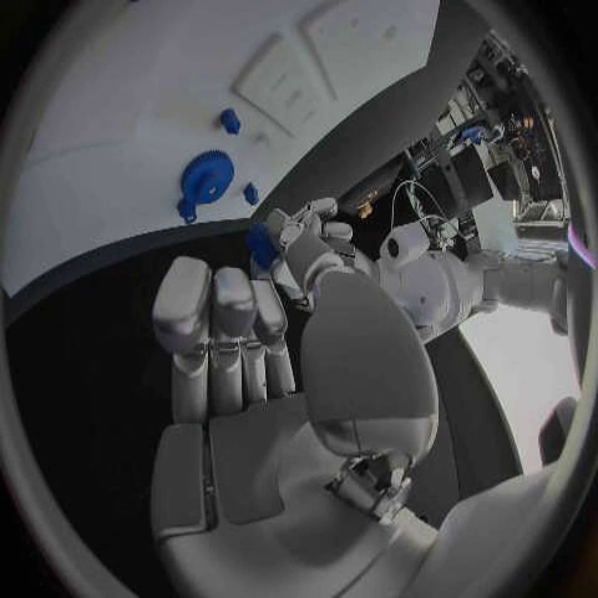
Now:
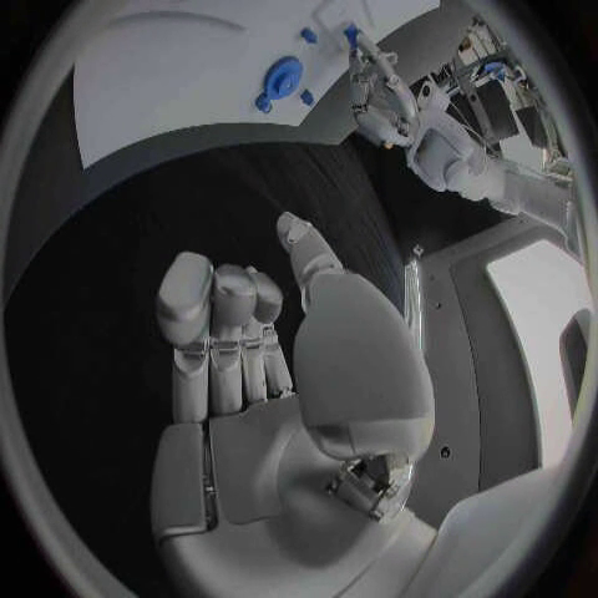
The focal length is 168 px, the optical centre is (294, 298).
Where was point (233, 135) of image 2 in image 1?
[162, 238]
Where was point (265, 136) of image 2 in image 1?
[208, 231]
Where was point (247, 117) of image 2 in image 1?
[173, 223]
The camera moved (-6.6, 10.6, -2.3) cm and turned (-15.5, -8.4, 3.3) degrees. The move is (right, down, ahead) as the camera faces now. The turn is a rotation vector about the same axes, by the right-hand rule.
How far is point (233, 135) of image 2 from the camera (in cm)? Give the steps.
Same point in image 1: (162, 238)
Lens distortion: too large to triangulate
Depth by eye: about 21.8 cm
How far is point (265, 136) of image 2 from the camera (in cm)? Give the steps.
Same point in image 1: (208, 231)
Lens distortion: too large to triangulate
Depth by eye: about 28.4 cm
